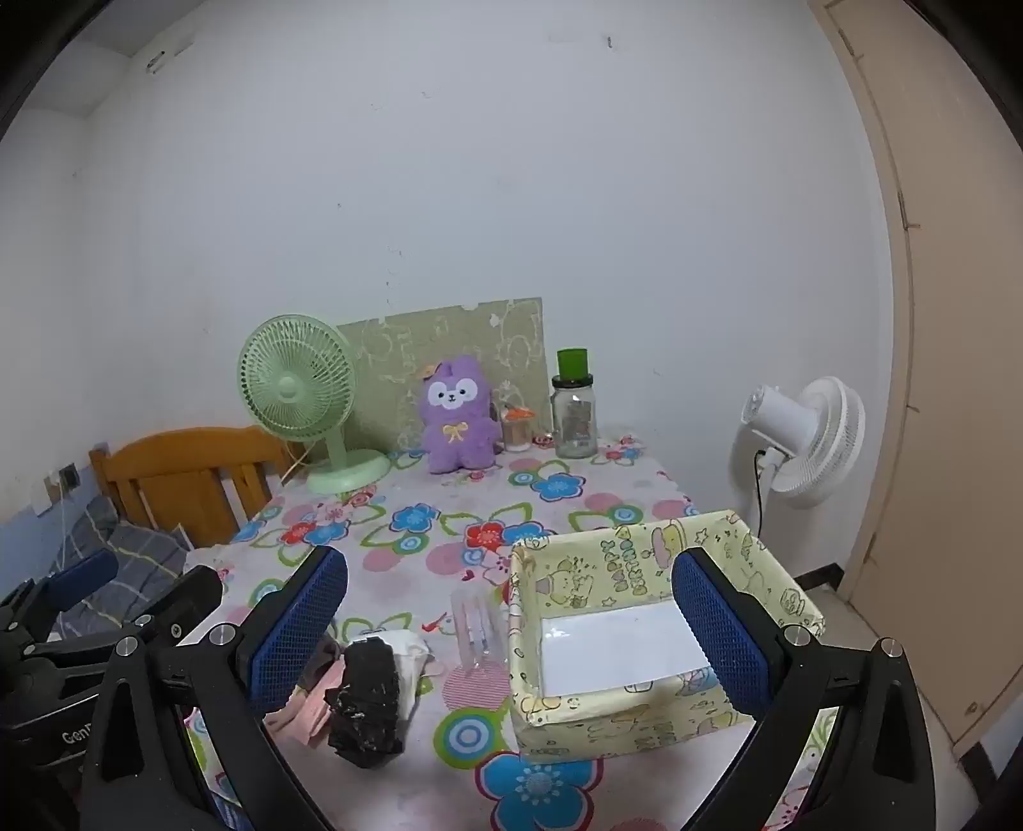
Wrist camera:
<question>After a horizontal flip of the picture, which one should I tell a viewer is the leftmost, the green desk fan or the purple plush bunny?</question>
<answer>The purple plush bunny.</answer>
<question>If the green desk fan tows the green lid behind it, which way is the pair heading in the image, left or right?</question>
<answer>Left.</answer>
